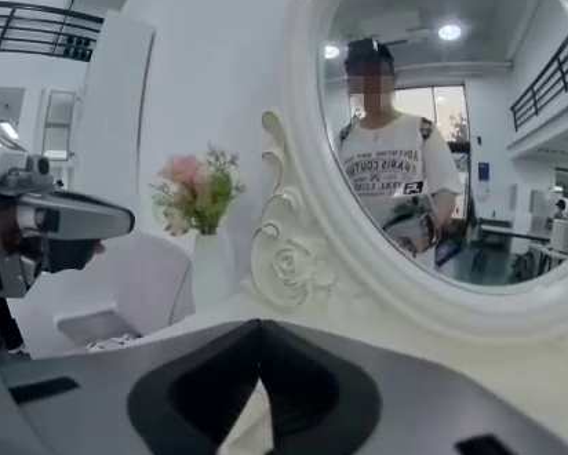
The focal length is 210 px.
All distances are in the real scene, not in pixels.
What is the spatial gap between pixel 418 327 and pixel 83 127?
1.081 meters

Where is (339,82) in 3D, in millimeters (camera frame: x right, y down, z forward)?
(83, -205, 255)

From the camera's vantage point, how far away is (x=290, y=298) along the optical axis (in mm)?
311

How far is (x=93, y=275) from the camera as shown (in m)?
0.628

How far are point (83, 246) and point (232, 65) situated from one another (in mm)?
438

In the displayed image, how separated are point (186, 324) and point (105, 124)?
32.88 inches

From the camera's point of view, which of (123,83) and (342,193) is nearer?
(342,193)

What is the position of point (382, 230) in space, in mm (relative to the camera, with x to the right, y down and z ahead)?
(119, 5, 242)

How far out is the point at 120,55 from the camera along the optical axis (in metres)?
0.553

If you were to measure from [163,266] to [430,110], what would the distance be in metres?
0.706

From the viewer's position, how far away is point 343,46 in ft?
0.795

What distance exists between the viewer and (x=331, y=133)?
0.857 ft

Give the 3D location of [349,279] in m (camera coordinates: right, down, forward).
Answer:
(0.085, 0.067, 0.263)

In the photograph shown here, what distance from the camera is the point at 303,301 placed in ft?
0.984

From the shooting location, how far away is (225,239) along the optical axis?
0.387 m

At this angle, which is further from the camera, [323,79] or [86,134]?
[86,134]

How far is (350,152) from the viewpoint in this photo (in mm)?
260

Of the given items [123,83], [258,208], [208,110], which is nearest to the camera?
[258,208]

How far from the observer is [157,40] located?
60.3 centimetres

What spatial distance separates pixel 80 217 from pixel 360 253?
28.5 cm

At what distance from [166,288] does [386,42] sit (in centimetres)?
72.3

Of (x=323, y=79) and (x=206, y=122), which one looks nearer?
(x=323, y=79)

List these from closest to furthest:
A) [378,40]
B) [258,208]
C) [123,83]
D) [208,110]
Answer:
1. [378,40]
2. [258,208]
3. [208,110]
4. [123,83]
